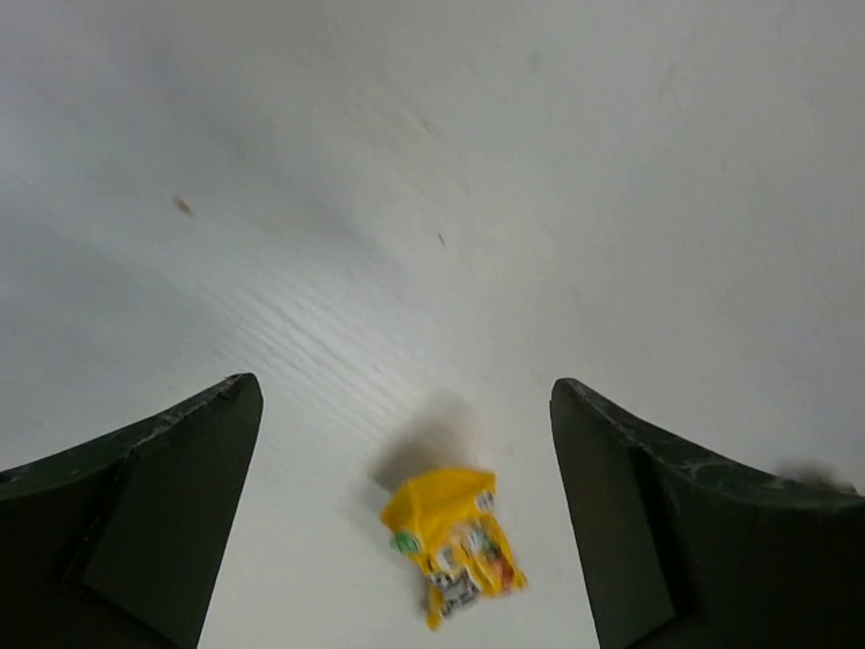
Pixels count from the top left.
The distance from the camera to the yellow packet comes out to 23.6 cm.
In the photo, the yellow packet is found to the right of the gripper.
